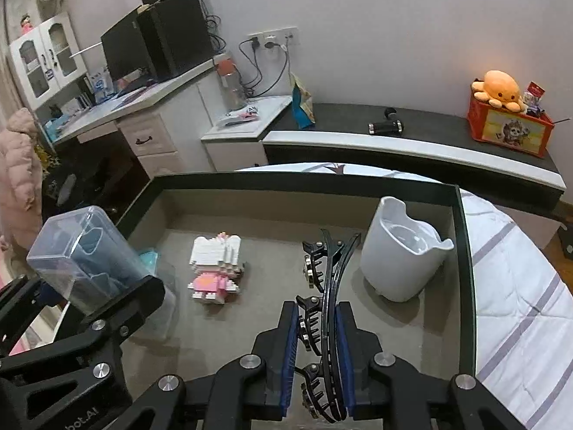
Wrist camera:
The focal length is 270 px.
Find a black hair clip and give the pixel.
x=326, y=293
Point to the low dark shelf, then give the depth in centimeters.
x=429, y=132, 87.3 cm
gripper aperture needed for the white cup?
5.1 cm.
